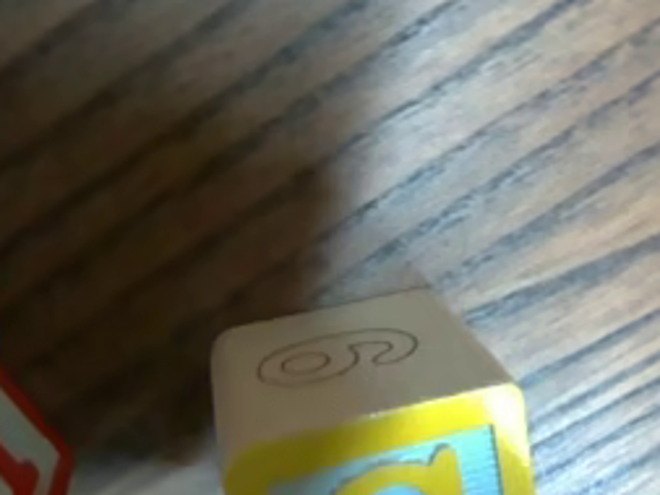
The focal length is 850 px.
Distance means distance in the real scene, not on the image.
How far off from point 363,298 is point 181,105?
0.032 metres

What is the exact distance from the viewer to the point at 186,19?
0.096 m

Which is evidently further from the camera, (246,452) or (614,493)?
(614,493)

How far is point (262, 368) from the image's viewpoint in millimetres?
93

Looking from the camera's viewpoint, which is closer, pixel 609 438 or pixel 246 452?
pixel 246 452

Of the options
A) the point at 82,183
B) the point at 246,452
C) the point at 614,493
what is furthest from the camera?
the point at 614,493

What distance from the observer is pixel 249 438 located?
0.079 m

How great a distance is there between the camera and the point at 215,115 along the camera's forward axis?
0.327 ft

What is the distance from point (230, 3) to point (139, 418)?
0.052m

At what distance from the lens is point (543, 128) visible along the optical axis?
10.6 centimetres

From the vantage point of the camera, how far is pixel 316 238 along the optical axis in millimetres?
105

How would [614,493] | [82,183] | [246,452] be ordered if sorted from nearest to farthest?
[246,452] < [82,183] < [614,493]

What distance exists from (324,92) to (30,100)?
0.033 meters

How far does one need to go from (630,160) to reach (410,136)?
1.17 inches

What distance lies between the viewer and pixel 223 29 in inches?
3.83

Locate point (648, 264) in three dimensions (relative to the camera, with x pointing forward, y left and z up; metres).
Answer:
(0.113, -0.043, -0.002)

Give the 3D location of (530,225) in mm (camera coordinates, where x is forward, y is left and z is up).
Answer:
(109, -26, 3)

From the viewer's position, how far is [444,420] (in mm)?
79

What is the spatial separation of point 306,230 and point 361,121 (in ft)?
0.049

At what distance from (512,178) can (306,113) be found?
0.027 meters

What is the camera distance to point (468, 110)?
0.104 meters

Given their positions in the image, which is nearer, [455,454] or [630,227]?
[455,454]

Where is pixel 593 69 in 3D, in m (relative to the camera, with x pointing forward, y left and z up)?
(0.105, -0.033, 0.022)
